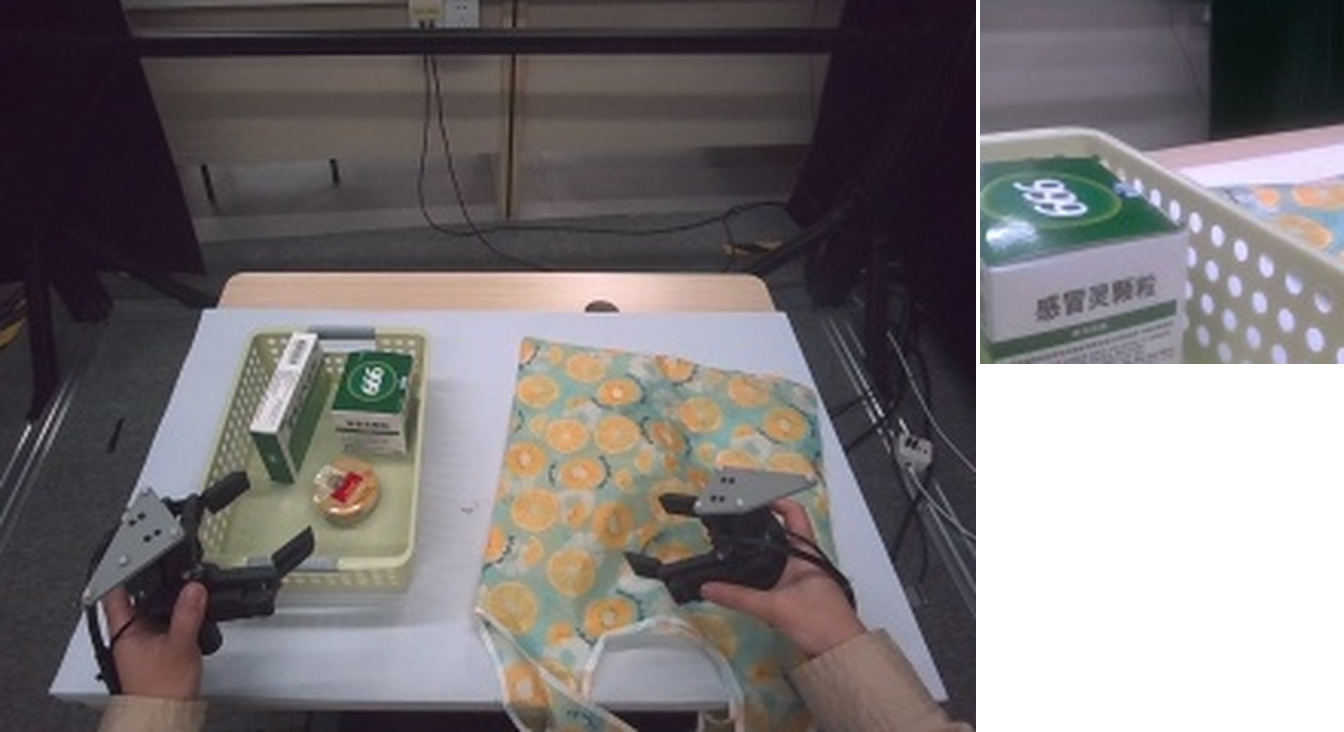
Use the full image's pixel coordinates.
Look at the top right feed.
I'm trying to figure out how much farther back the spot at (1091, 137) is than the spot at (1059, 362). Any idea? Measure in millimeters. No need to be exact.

107

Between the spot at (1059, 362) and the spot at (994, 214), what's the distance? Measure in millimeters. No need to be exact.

59

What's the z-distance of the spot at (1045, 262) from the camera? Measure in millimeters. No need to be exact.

236

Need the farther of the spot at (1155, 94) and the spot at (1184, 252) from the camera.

spot at (1155, 94)

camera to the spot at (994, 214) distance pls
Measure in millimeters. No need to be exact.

263

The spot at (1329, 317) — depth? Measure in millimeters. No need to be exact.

232

